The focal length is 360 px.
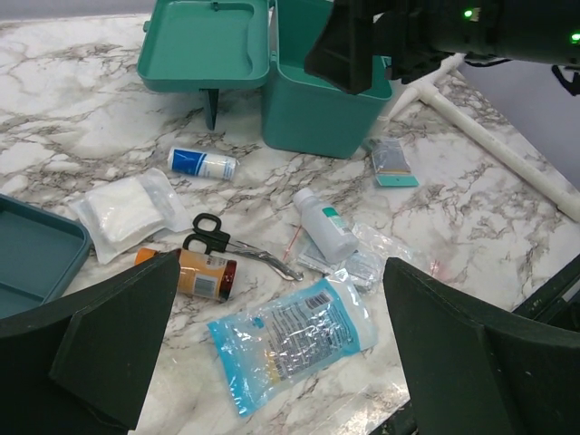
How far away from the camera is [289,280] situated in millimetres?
424

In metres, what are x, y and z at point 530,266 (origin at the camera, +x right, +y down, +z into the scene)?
(0.369, 0.070, 0.544)

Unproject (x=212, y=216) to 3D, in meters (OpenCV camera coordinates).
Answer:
(-0.098, -0.007, 0.436)

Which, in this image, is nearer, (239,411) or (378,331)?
(239,411)

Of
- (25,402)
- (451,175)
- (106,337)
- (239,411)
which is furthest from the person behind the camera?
(451,175)

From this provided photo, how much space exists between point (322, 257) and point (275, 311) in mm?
95

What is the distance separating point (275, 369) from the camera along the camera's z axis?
0.357 m

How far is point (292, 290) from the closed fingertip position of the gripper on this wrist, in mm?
276

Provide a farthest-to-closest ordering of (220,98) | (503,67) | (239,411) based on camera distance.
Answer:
(503,67)
(220,98)
(239,411)

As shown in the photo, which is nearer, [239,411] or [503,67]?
[239,411]

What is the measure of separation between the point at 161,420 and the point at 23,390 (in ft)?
0.992

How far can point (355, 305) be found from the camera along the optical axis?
0.414 meters

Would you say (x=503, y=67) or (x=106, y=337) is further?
(x=503, y=67)

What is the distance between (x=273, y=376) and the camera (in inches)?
13.93

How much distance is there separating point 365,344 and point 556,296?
13.31 inches

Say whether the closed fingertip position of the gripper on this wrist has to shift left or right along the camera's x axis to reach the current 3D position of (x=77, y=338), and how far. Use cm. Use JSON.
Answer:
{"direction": "left", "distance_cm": 4.3}

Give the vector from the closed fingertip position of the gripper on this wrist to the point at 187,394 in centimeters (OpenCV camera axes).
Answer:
(-9.4, 14.6, 18.6)

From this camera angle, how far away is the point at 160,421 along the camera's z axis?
318mm

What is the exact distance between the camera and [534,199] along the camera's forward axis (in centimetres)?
63.3

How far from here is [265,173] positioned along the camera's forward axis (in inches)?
19.57

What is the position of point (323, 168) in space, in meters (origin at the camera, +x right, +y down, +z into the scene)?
(0.046, -0.080, 0.532)

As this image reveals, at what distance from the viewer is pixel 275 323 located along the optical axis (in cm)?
37.9

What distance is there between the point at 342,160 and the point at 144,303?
46.8 centimetres

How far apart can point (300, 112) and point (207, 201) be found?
0.543ft

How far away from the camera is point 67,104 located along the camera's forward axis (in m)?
0.468

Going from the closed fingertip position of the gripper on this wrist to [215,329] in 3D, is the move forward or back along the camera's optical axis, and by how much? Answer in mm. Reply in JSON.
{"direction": "forward", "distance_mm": 208}

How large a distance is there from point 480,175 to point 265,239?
425 millimetres
